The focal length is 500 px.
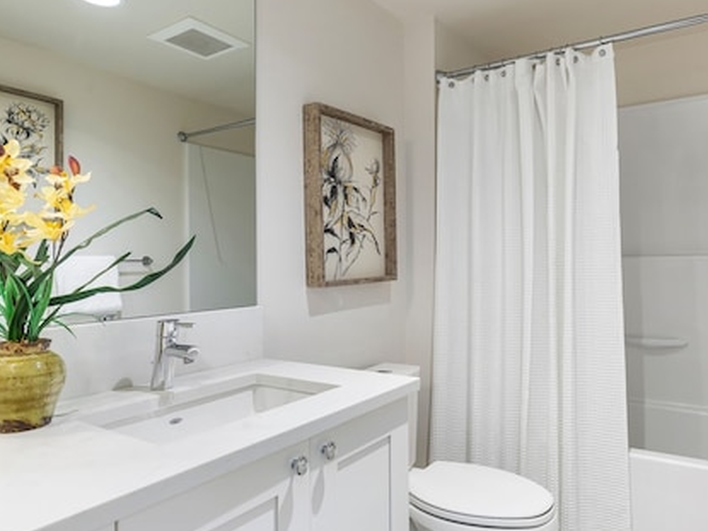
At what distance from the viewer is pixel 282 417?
985 mm

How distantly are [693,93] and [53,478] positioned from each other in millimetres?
2979

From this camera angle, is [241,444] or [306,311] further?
[306,311]

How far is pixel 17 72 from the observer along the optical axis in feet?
3.76

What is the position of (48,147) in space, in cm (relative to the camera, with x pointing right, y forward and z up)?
(-67, 119, 26)

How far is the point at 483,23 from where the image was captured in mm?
2269

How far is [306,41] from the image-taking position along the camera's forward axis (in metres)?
1.79

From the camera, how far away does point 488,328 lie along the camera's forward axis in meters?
2.00

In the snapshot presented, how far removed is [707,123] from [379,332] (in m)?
1.94

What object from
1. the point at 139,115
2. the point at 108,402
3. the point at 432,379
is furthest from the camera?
the point at 432,379

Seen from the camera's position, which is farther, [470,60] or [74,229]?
[470,60]

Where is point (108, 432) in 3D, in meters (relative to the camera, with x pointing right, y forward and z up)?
(-0.42, 0.92, -0.29)

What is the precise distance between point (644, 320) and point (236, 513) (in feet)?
7.86

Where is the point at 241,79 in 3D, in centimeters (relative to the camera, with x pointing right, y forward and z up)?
(-34, 158, 58)

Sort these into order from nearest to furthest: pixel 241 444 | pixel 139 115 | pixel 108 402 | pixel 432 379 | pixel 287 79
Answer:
pixel 241 444 < pixel 108 402 < pixel 139 115 < pixel 287 79 < pixel 432 379

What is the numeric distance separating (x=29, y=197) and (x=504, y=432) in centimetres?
173

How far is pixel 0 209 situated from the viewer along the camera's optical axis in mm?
929

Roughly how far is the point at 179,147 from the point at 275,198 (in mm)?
346

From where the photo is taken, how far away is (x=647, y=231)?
97.8 inches

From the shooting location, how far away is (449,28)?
2.30m

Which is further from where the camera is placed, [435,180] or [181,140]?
[435,180]

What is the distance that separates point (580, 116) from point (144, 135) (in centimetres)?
149

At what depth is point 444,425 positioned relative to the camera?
2.11m
